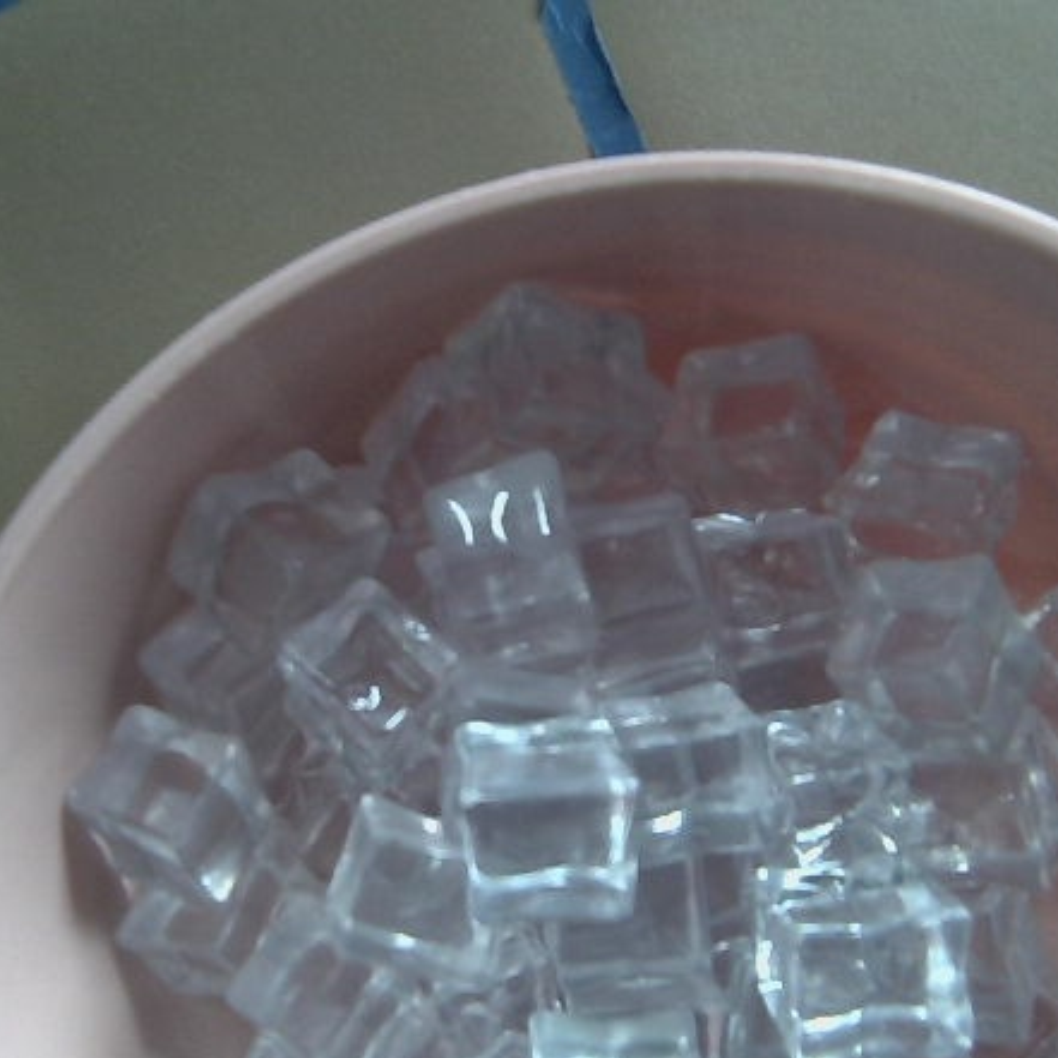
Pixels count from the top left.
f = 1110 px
Query: I need the width of the ice @ <929, 490>.
Result: 2.7 cm
Query: Which of these is closer to the viewer: the ice @ <929, 490> or the pink bowl?
Result: the pink bowl
